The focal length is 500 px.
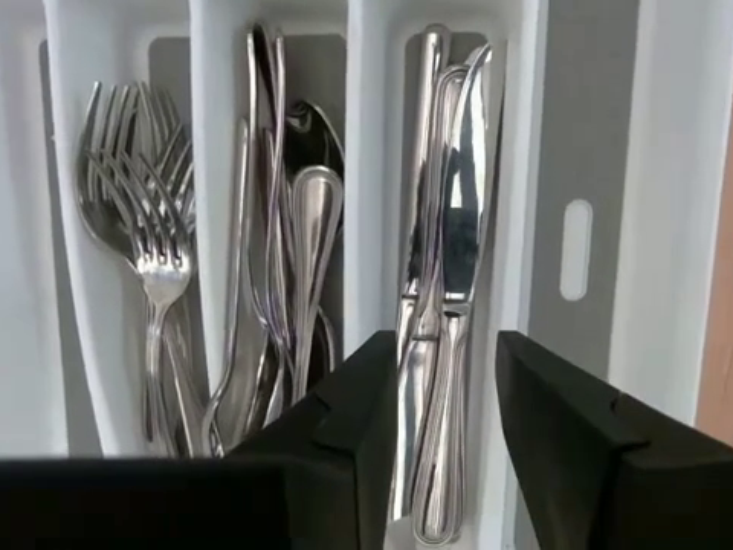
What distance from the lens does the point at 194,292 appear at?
215mm

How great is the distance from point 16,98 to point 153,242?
10.9cm

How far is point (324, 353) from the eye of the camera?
0.699 feet

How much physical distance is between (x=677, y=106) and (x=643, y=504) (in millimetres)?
165

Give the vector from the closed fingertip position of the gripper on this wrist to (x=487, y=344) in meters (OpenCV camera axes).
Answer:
(0.034, 0.011, 0.100)

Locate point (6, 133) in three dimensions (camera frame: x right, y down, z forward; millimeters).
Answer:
(-168, -66, 243)

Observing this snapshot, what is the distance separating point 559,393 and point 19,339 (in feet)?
0.878

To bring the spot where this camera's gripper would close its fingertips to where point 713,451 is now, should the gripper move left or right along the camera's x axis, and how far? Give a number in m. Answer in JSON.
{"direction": "right", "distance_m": 0.025}

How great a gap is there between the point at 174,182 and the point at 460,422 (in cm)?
15.8

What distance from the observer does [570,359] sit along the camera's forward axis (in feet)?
0.693

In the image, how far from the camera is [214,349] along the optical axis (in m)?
0.211

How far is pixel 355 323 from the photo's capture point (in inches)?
7.81

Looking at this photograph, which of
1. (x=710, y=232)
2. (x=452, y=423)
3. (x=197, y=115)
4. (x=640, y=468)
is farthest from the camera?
(x=452, y=423)

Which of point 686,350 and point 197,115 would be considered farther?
point 197,115

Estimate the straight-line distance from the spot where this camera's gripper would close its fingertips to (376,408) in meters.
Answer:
0.040

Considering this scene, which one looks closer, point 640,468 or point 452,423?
point 640,468

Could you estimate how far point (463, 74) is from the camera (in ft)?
0.647

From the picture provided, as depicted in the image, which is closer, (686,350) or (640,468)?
(640,468)

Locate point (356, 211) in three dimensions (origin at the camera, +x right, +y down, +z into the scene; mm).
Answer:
(-3, -24, 191)

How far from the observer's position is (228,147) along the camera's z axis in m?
0.203

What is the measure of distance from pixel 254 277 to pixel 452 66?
119mm

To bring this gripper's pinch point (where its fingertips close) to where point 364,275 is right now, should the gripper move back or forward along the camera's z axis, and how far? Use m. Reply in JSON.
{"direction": "forward", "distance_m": 0.091}

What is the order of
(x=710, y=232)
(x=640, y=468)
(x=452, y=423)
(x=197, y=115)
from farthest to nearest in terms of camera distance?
(x=452, y=423) > (x=197, y=115) > (x=710, y=232) > (x=640, y=468)

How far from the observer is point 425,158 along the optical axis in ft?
0.675

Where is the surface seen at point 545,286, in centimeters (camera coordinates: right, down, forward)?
(7.8, 0.5, 21.0)

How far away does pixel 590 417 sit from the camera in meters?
0.066

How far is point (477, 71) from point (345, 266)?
0.308 ft
